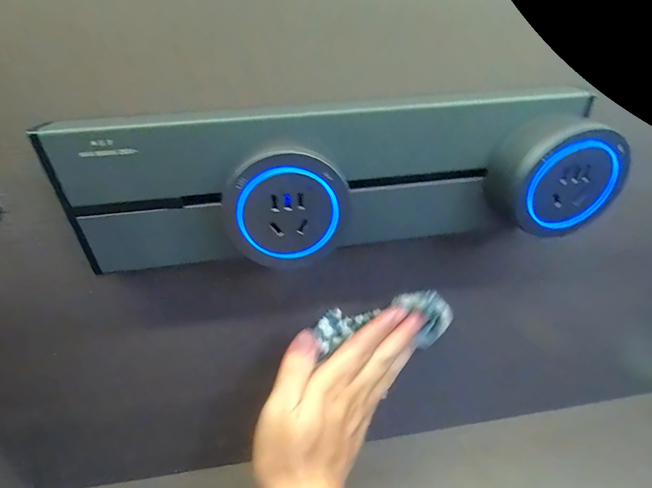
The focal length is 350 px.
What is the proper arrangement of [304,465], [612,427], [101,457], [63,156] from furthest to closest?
[612,427] → [101,457] → [304,465] → [63,156]

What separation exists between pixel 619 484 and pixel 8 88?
1.762 ft

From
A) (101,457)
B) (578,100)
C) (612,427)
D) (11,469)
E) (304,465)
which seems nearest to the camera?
(578,100)

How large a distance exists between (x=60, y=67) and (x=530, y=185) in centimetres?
20.5

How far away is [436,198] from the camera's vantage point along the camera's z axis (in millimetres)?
223

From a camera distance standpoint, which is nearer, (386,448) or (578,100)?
(578,100)

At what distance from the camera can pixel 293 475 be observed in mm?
214

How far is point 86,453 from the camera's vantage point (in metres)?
0.319

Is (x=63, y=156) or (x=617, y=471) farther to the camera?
(x=617, y=471)

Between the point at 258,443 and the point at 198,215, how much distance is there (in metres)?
0.148

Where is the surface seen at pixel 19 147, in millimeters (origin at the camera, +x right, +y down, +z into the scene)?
(-147, -46, 167)

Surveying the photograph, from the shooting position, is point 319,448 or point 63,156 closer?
point 63,156

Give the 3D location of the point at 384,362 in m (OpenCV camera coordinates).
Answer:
(0.043, 0.088, 0.257)

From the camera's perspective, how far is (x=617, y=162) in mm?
183

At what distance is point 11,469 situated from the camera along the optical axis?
0.291m

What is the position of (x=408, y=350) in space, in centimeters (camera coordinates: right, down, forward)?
(6.5, 8.4, 27.4)

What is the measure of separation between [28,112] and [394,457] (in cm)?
39.1

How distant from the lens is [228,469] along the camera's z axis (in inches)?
13.76

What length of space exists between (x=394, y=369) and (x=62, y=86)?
0.258m

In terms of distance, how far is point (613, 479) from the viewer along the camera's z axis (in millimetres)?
340

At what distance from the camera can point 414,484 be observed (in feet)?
1.098

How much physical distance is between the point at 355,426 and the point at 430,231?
14.8 cm

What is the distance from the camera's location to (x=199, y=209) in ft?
0.646
